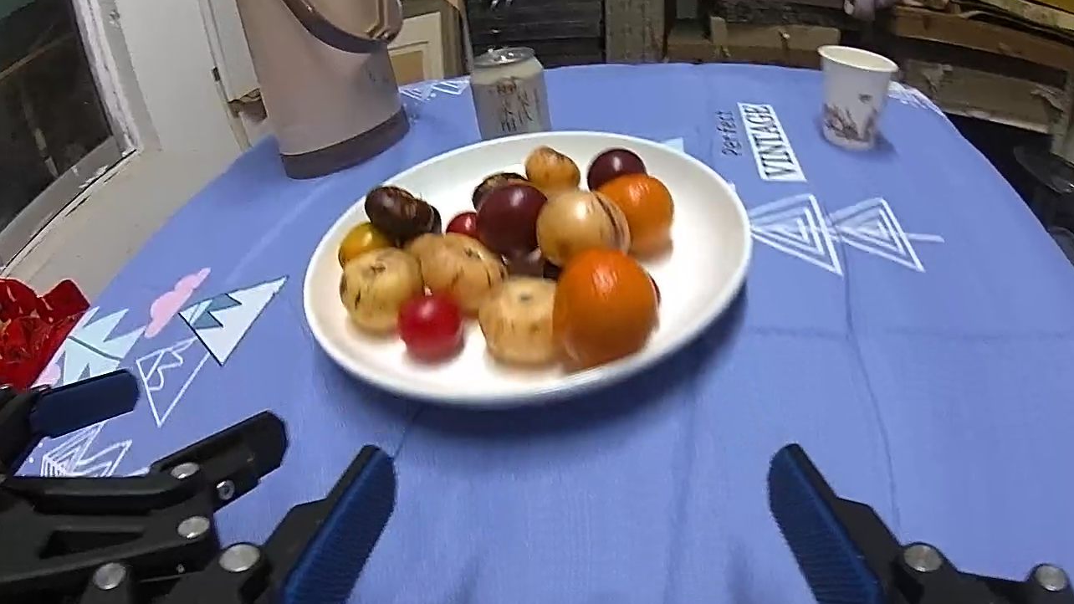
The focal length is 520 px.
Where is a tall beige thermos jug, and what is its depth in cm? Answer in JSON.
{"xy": [313, 24], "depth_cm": 37.4}
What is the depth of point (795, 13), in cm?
109.3
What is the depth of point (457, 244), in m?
0.26
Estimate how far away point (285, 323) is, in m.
0.30
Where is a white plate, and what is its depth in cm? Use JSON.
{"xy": [698, 267], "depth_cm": 28.3}
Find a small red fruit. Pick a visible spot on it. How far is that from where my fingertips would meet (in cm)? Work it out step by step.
Where the fingertips would meet: at (584, 456), depth ≈ 12.9 cm
Small red fruit: at (430, 327), depth ≈ 24.2 cm
Ahead = object depth - fingertip depth = 24.2 - 12.9 = 11.3 cm
Right of the fingertips ≈ -7.3 cm
Down from the fingertips ≈ -3.0 cm
Distance = √(ahead² + right² + down²) = √(11.3² + (-7.3)² + (-3.0)²) = 13.8 cm
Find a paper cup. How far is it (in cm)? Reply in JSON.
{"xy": [854, 97], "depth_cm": 37.3}
